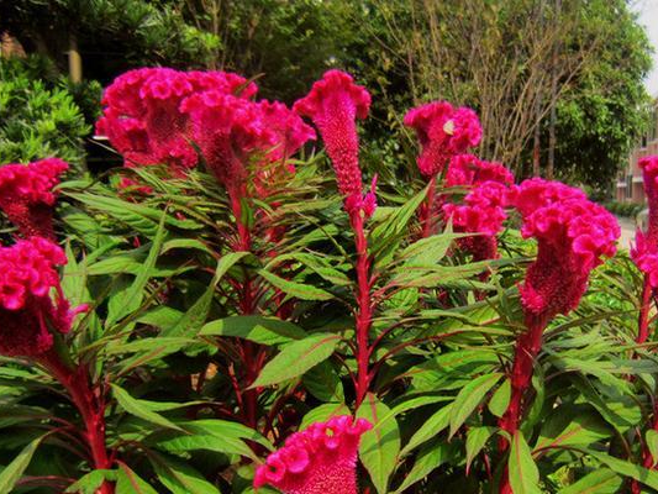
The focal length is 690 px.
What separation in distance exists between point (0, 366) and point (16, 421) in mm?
221

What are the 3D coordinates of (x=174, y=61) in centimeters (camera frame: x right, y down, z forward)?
(-100, -121, 458)

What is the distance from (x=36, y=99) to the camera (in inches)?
123

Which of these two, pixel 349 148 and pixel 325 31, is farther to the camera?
pixel 325 31

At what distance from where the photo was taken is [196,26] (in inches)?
268

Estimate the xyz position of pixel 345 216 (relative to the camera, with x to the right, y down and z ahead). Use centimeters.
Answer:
(4, -7, 150)

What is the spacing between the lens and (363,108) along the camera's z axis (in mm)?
1637

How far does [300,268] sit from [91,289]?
0.44 m

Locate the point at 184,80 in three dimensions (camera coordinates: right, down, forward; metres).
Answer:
(-0.30, -0.35, 1.46)

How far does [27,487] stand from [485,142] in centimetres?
994

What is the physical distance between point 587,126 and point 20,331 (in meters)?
17.8

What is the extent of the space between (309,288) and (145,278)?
0.90ft

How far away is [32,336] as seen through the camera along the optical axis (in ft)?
3.40

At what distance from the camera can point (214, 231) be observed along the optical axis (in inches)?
56.0

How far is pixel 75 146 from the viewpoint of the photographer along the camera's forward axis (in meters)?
3.12

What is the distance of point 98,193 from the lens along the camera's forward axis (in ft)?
5.31

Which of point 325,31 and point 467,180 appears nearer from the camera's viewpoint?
point 467,180

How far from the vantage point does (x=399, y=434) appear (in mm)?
1220

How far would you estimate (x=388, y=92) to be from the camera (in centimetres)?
1369

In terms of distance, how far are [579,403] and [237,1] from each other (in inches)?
321

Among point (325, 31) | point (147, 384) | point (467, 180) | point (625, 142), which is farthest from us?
point (625, 142)

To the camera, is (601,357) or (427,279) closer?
(427,279)

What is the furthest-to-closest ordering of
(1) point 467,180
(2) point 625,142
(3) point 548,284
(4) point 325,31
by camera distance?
(2) point 625,142 → (4) point 325,31 → (1) point 467,180 → (3) point 548,284
